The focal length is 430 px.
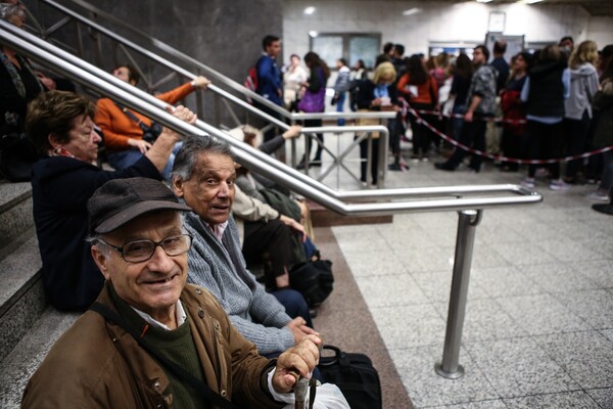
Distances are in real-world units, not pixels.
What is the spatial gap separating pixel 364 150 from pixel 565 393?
379 cm

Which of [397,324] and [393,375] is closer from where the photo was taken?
[393,375]

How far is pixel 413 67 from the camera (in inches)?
262

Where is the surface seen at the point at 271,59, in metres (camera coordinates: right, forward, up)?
(-0.47, 5.72, 1.91)

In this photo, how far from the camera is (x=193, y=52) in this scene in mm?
5906

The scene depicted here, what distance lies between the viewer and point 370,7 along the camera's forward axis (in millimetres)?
12648

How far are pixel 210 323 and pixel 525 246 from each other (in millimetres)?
3500

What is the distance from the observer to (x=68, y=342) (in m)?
0.91

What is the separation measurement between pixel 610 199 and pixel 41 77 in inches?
221

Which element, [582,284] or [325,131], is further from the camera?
[325,131]

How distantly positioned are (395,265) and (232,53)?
13.1ft

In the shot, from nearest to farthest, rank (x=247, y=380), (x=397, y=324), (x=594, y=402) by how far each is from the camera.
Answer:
(x=247, y=380), (x=594, y=402), (x=397, y=324)

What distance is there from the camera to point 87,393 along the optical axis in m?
0.87

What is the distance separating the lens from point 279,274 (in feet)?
8.88

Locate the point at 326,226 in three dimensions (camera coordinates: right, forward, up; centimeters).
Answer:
(20, 439, -22)

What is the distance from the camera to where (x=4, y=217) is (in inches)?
83.0

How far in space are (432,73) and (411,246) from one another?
18.5 feet

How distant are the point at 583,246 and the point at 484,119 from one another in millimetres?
3038

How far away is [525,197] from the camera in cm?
202

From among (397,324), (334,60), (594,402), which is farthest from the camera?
(334,60)

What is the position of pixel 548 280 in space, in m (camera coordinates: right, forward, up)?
(1.82, 3.26, -0.57)

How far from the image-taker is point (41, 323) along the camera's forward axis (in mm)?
1763

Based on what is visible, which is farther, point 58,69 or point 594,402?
point 594,402
